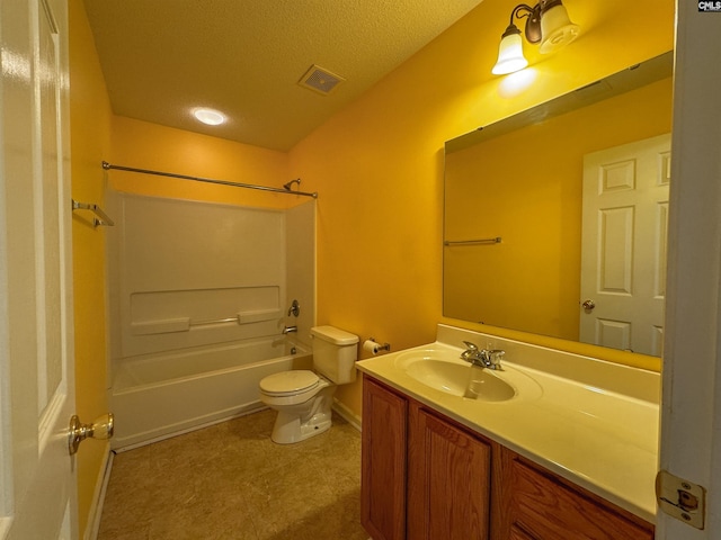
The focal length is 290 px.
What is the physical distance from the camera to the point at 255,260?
122 inches

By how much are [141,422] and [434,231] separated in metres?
2.35

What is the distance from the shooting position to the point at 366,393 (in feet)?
4.12

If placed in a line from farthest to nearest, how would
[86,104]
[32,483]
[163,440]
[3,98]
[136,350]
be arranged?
[136,350]
[163,440]
[86,104]
[32,483]
[3,98]

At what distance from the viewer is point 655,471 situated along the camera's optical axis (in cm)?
62

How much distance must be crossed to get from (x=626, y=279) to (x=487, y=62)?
3.67 ft

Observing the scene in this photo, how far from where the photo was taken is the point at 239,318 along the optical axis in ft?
9.91

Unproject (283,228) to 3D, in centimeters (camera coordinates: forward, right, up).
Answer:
(323, -87, 46)

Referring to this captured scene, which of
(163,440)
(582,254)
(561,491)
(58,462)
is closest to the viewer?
(58,462)

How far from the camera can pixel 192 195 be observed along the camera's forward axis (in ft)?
9.14

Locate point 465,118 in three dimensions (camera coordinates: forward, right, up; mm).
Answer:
(1449, 531, 763)

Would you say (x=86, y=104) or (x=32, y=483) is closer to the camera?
(x=32, y=483)

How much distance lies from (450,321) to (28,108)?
156 centimetres

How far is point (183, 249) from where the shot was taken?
2.72m

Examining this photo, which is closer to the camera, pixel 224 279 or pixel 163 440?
pixel 163 440

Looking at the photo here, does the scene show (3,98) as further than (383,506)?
No

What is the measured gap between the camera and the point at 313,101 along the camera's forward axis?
7.18ft

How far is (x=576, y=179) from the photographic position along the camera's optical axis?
1.11 meters

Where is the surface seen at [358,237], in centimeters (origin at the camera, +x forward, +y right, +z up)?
(212, -1, 24)

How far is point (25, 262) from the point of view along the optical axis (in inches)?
15.0

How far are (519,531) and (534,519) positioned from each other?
69mm

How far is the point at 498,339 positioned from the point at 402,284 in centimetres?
65

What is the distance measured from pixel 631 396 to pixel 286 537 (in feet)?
5.02
